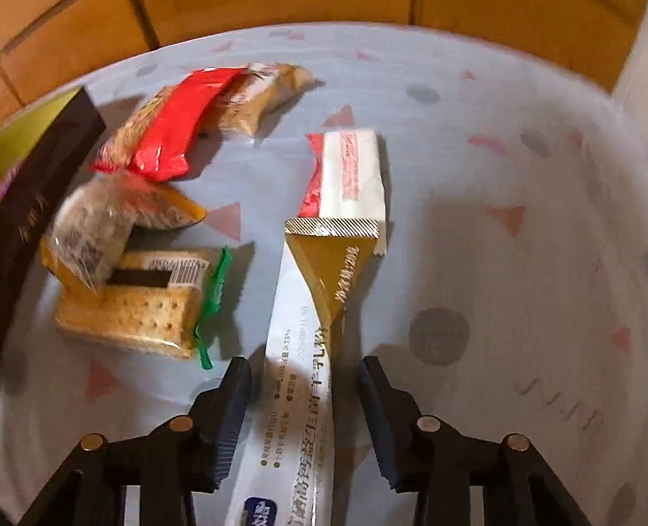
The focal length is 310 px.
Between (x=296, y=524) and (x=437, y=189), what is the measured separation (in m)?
0.183

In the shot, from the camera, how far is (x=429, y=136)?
19.5 cm

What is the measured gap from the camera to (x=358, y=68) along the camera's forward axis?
244 millimetres

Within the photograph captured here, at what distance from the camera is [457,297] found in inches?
5.45

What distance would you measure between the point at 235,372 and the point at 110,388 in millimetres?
75

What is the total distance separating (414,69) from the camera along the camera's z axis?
245 millimetres

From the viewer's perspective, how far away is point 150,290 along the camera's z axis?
12.5cm

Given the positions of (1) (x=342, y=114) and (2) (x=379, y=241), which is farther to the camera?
(1) (x=342, y=114)

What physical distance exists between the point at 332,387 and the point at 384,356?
26mm

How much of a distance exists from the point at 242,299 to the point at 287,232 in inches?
1.48

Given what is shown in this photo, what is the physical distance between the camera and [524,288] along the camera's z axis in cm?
14.0

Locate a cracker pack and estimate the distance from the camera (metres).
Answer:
(134, 315), 0.119 metres

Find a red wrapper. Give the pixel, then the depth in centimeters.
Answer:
(179, 128), 17.9 centimeters

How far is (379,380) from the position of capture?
4.10 inches

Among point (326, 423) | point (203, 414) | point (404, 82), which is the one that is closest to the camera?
point (203, 414)

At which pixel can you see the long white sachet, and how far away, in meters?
(290, 410), 0.110 meters

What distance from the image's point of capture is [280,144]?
0.192 m

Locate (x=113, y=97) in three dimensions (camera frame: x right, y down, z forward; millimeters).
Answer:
(-237, -198, 260)

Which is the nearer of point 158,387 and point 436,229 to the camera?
point 158,387

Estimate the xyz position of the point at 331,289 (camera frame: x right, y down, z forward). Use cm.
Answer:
(0.3, 1.1, 12.8)

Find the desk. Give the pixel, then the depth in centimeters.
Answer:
[532, 284], 14.1 centimeters

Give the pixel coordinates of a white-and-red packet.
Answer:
[350,173]
